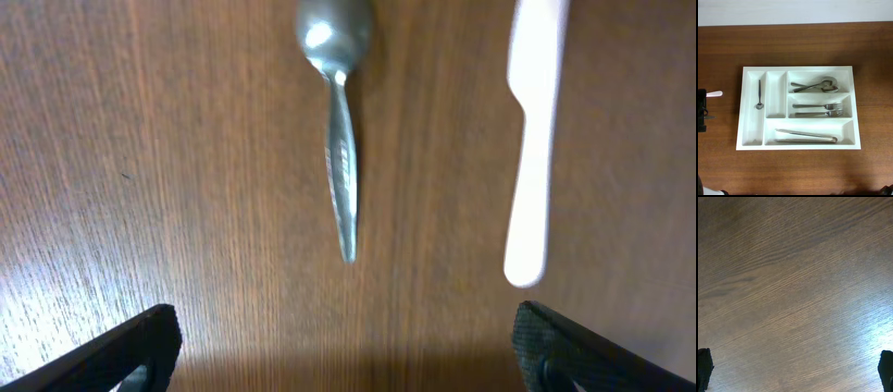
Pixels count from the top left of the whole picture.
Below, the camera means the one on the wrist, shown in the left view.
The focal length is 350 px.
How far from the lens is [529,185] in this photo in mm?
182

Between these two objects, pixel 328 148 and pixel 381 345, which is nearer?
pixel 328 148

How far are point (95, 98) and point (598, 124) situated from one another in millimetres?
231

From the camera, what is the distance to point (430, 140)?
0.166 m

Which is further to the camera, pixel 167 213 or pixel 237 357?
pixel 237 357

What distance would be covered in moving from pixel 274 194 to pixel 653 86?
0.197 meters

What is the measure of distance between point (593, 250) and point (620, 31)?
119 mm

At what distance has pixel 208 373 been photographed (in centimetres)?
18.7

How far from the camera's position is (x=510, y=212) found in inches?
7.34

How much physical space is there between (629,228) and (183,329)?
25.4 centimetres

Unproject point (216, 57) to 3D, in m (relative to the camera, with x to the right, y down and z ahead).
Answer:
(-0.053, -0.055, 0.140)

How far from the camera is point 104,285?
16.2 cm

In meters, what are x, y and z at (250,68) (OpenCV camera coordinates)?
(-0.040, -0.052, 0.143)

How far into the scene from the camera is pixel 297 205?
165mm

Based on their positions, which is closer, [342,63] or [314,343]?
[342,63]

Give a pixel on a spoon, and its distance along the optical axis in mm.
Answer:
[340, 142], 158 mm

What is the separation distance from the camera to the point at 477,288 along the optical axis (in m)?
0.200

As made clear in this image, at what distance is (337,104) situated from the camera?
0.153 metres
